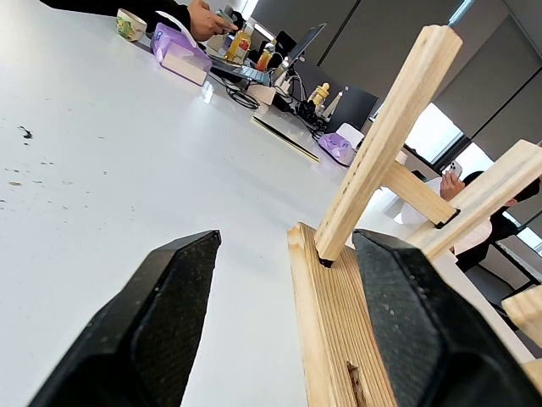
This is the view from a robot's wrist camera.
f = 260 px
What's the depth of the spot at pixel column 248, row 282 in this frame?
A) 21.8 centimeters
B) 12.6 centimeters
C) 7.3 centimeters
A
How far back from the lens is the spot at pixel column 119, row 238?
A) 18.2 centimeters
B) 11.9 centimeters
A
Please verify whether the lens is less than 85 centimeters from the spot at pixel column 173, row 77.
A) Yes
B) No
A
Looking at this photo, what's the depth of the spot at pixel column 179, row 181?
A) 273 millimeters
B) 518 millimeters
A
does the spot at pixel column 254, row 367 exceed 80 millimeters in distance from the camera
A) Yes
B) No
A
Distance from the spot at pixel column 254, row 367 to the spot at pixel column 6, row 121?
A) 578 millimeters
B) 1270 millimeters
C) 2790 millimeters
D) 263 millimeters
D
